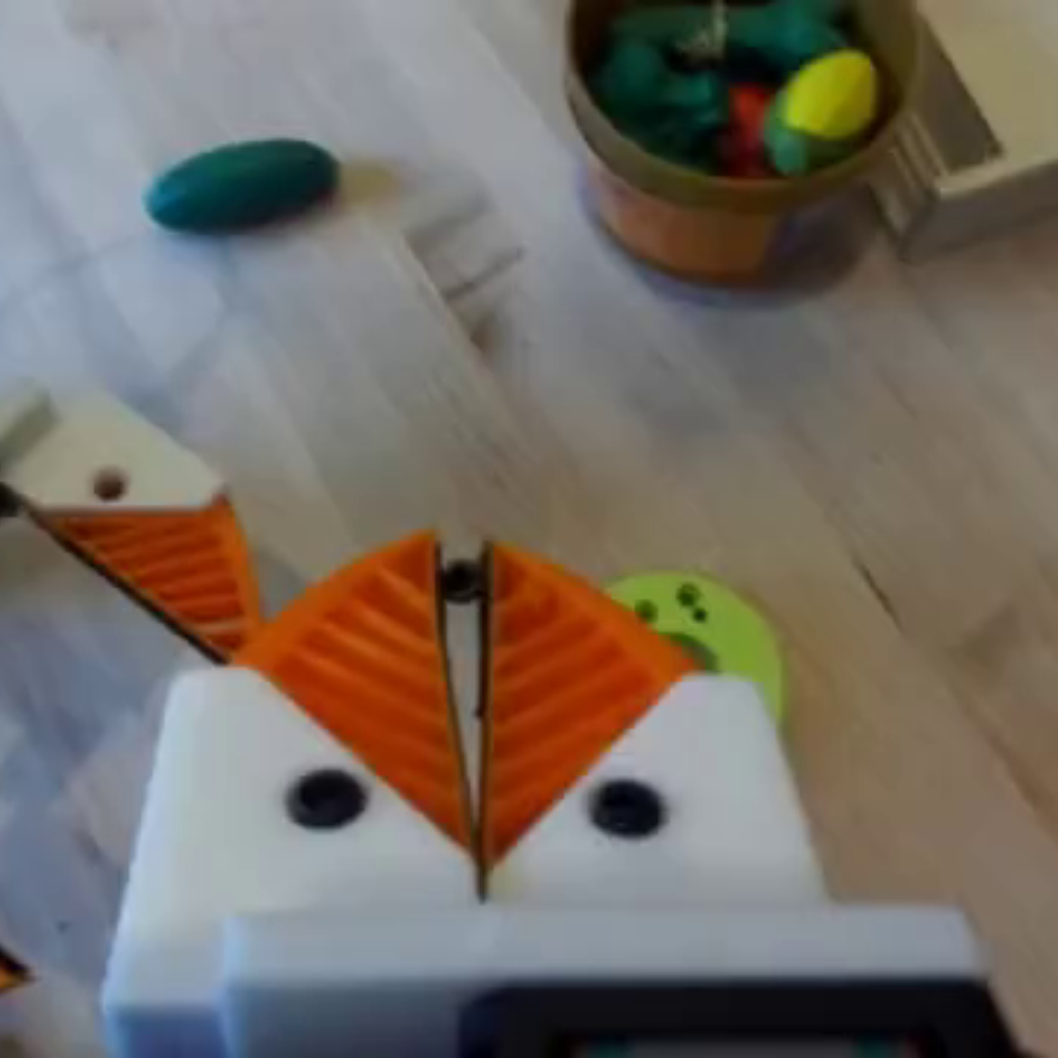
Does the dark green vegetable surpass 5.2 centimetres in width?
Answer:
No.
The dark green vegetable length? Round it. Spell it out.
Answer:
Nine centimetres.
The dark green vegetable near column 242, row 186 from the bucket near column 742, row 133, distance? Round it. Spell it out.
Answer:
Twenty-two centimetres.
